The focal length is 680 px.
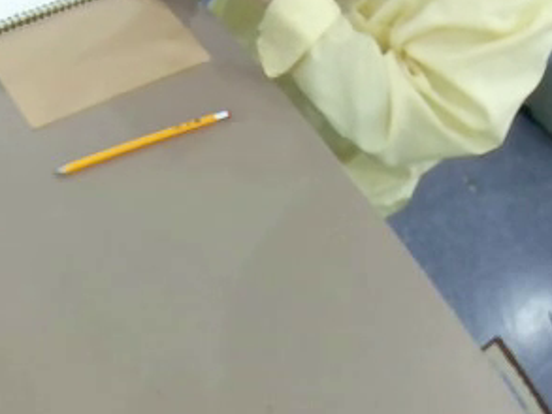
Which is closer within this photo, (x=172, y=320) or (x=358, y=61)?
(x=172, y=320)

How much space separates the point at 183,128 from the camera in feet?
2.113

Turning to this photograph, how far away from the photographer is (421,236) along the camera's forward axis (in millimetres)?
1848

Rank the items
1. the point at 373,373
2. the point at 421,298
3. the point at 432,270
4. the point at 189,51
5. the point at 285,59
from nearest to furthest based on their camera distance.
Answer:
the point at 373,373
the point at 421,298
the point at 285,59
the point at 189,51
the point at 432,270

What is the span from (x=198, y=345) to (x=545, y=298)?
5.175ft

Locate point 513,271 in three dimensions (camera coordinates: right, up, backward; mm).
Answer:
(682, -166, -1879)

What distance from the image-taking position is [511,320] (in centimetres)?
178.7

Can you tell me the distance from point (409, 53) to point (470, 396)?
12.80 inches

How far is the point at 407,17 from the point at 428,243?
1.250m

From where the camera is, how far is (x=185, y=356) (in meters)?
0.526

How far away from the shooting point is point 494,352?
1.459 m

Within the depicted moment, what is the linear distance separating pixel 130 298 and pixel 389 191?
474 mm

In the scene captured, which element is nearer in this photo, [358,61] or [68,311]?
[68,311]

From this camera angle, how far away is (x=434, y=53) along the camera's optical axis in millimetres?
644

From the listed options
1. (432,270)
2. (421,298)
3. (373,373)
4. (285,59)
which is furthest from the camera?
(432,270)

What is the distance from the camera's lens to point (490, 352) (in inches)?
57.26

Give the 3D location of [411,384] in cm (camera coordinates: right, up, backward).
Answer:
(11.9, -14.9, -56.9)

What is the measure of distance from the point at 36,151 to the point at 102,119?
7.2 cm

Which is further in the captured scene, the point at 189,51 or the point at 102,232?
the point at 189,51

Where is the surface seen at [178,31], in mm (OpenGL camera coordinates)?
(-101, 193, -724)

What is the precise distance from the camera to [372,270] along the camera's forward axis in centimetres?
62.1

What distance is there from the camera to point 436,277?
5.855ft

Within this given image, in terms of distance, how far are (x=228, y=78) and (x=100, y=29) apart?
146 mm
